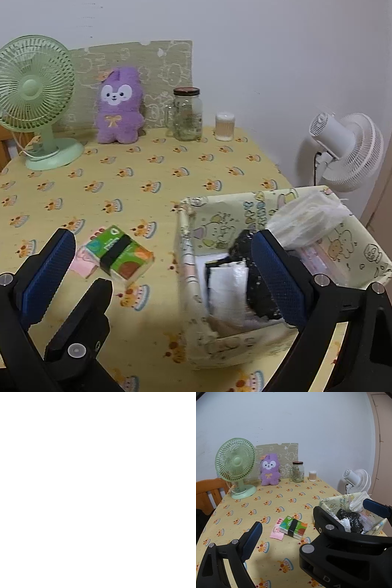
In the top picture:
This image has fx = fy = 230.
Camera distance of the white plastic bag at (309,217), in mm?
Approximately 165 millimetres.
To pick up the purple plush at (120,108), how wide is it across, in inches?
Approximately 4.8 inches.
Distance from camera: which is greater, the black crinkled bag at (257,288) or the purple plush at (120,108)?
The purple plush.
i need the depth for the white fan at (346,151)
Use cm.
Approximately 56.2 centimetres.
